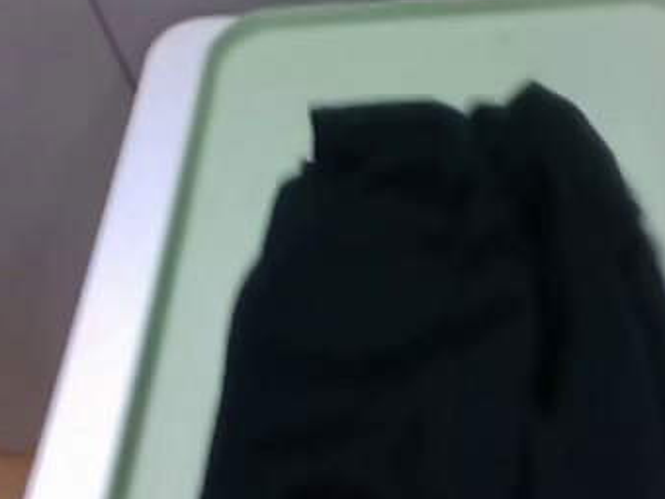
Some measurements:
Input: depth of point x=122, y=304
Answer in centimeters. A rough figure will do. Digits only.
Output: 56
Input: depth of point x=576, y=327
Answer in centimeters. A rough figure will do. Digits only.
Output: 47
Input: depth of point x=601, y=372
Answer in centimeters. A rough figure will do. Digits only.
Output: 45
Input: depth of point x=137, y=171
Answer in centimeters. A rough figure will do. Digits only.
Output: 60
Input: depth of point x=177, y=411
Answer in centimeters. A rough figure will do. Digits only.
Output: 51
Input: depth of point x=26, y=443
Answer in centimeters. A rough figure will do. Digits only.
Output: 134
